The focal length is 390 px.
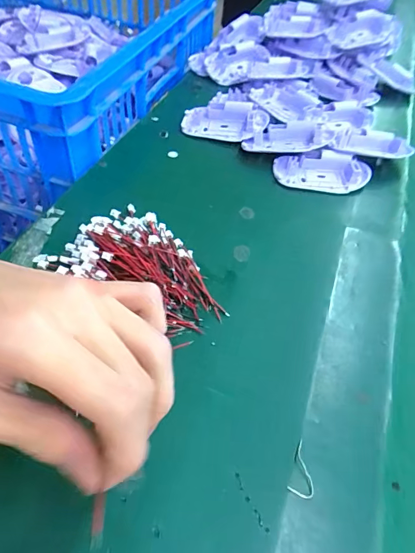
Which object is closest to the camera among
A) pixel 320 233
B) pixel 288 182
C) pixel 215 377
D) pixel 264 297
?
pixel 215 377

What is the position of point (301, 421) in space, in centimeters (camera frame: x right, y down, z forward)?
(5.7, 8.9, 23.8)

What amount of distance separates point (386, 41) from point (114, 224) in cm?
48.3

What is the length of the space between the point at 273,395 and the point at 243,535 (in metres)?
0.080

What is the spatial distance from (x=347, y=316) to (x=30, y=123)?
1.032 feet

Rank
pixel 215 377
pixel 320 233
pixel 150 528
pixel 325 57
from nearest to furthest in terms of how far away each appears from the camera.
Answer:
1. pixel 150 528
2. pixel 215 377
3. pixel 320 233
4. pixel 325 57

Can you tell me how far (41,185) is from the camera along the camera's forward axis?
0.413 metres

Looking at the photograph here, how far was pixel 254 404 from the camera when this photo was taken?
0.244 metres

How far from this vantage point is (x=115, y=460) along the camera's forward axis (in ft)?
0.464

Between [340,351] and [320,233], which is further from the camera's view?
[320,233]

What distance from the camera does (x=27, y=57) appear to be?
50.1 cm

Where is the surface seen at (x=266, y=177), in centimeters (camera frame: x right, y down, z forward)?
(5.9, -10.0, 39.5)

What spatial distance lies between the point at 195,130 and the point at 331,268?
22.3 cm

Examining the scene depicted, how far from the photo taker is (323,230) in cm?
35.3

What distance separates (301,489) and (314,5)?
0.638 meters

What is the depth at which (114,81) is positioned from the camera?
0.388 meters

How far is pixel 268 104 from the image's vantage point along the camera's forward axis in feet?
1.478

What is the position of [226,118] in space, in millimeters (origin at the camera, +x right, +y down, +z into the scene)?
(22, -176, 435)

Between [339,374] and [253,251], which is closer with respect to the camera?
[339,374]

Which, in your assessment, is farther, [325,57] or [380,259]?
[325,57]

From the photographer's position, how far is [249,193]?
37.2 cm

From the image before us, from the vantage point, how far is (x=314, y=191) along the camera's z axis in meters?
0.386
